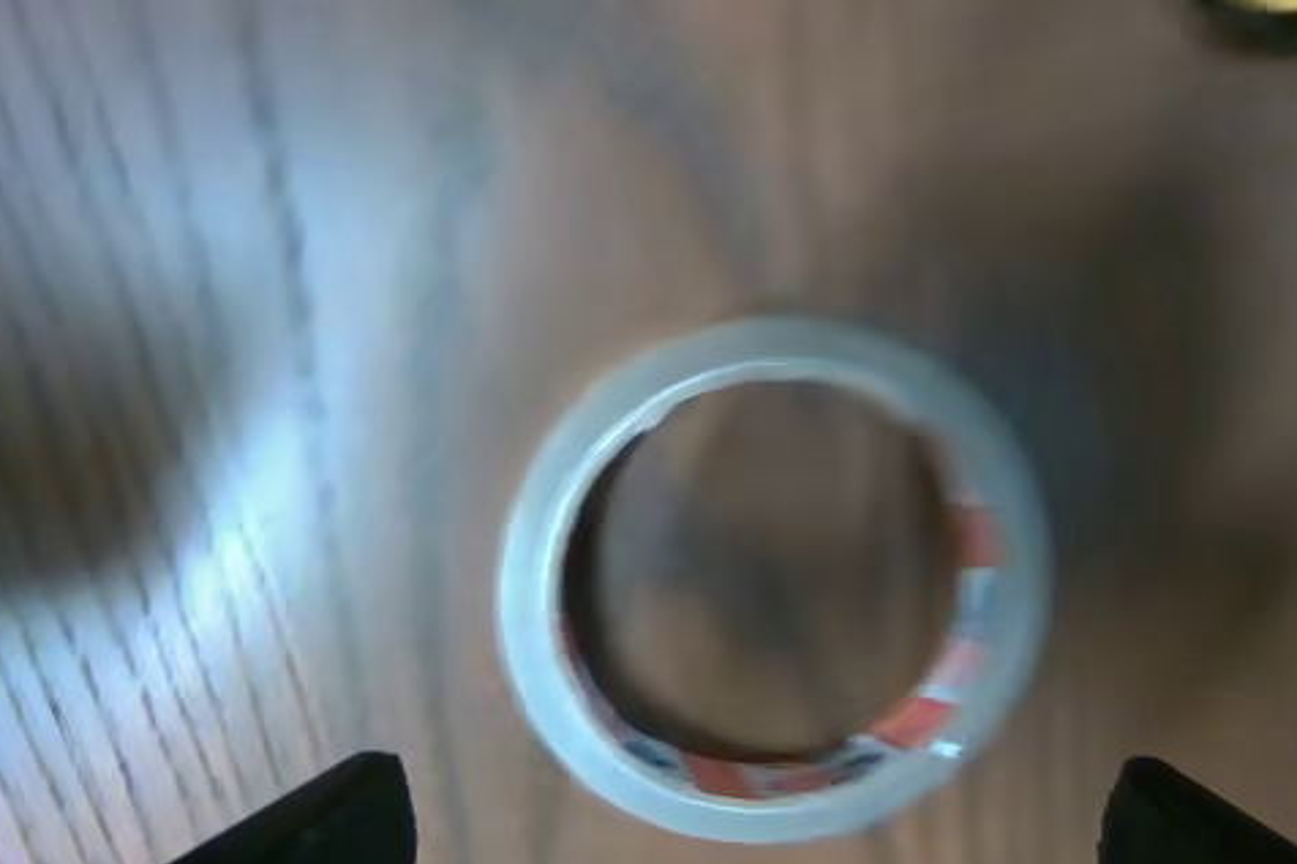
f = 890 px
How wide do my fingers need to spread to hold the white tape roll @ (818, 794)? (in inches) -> 4.0
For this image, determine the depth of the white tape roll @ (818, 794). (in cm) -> 16.2
